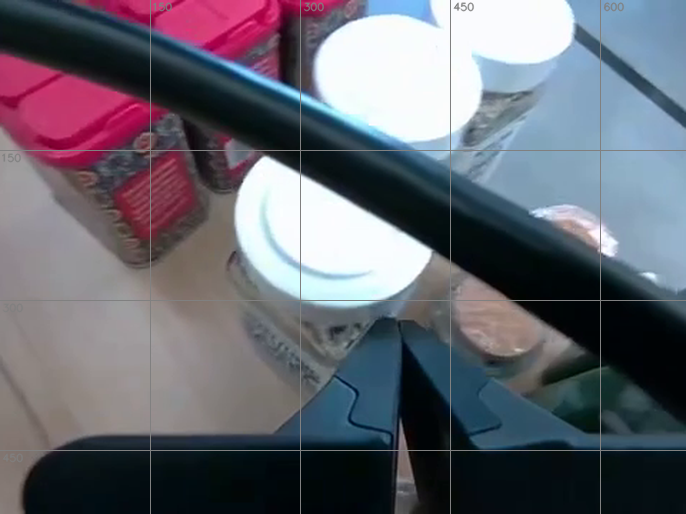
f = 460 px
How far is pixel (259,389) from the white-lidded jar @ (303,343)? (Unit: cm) 7.5
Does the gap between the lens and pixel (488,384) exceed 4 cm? Yes
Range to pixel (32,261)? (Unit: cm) 19.9
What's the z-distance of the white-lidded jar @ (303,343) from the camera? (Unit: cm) 12.2
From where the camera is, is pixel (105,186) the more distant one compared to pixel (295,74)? No
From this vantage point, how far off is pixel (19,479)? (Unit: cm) 20.3
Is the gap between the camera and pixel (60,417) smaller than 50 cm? Yes
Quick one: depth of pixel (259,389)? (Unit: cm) 18.7
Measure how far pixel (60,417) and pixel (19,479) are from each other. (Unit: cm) 2.8
